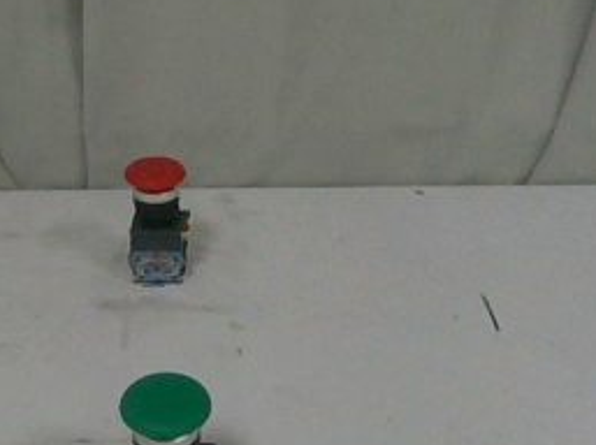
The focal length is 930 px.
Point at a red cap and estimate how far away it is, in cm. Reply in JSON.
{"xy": [149, 174], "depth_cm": 56.6}
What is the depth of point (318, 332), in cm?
55.1
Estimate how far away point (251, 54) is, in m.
0.63
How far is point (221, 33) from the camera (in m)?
0.62
